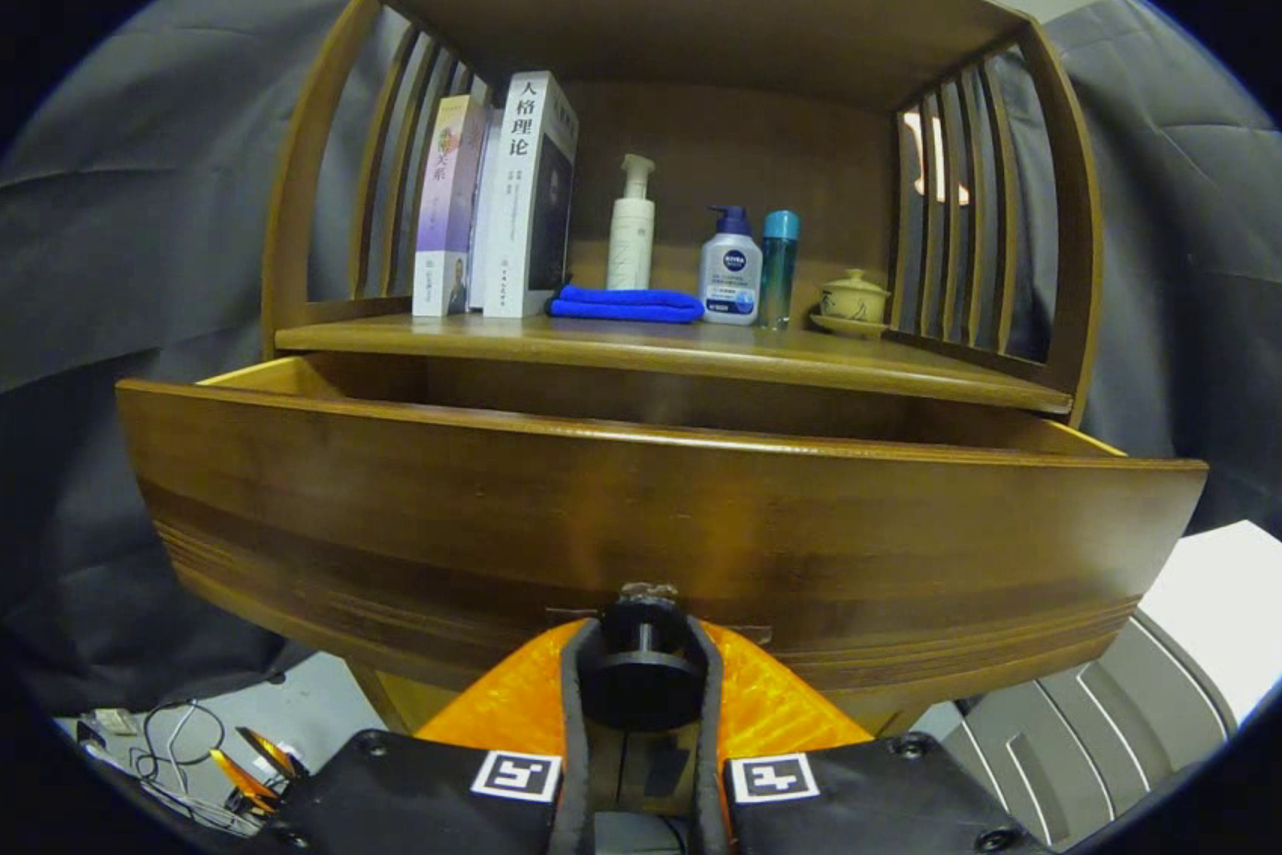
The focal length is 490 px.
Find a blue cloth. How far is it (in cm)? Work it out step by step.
Position in the image: (660, 307)
Opposite edges: (553, 300), (703, 308)
Size in the image = √((703 − 553)² + (308 − 300)²) = 150 px
Real size ≈ 11.6 cm
Depth = focal length × real size ÷ size in the image = 490 × 11.6 ÷ 150 = 37.9 cm
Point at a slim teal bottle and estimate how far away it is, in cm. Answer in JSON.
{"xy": [781, 224], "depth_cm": 39.8}
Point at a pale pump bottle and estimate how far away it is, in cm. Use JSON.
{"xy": [633, 219], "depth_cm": 40.1}
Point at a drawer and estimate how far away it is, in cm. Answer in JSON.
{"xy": [405, 503], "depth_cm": 14.2}
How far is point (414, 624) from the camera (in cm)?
15.9
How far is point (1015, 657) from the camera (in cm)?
16.1
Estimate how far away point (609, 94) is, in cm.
44.4
